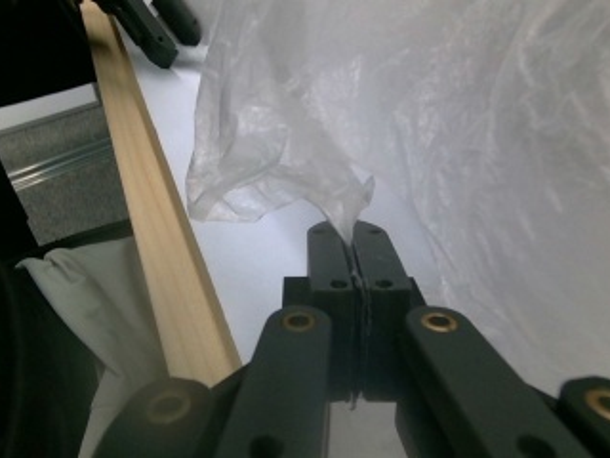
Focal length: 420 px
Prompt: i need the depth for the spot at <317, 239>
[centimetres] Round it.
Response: About 11cm.

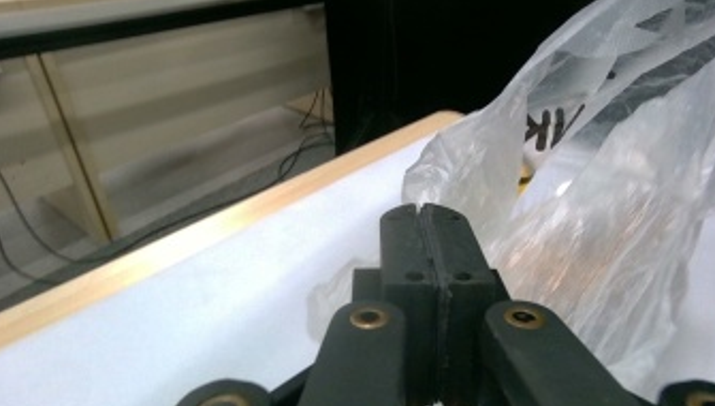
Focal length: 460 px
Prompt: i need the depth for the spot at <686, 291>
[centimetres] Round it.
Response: About 39cm.

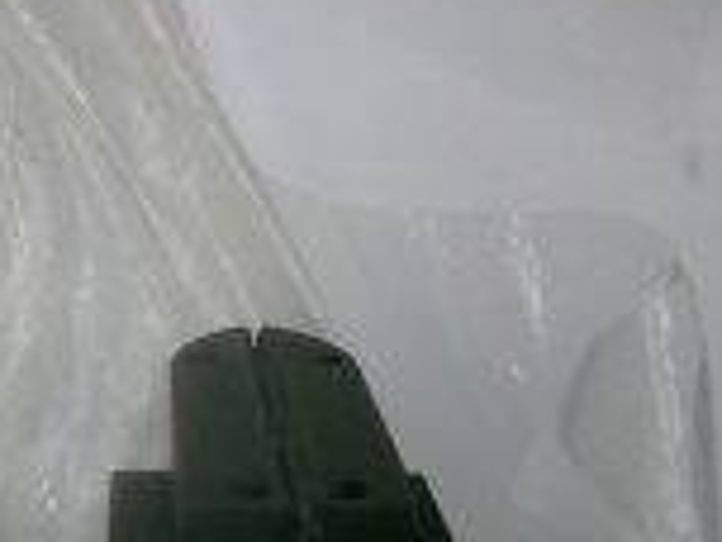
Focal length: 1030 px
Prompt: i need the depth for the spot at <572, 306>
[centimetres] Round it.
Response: About 13cm.

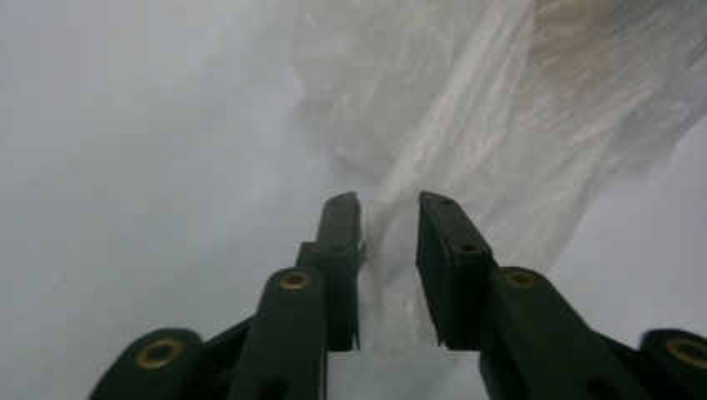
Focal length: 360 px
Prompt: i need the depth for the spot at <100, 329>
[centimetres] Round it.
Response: About 12cm.

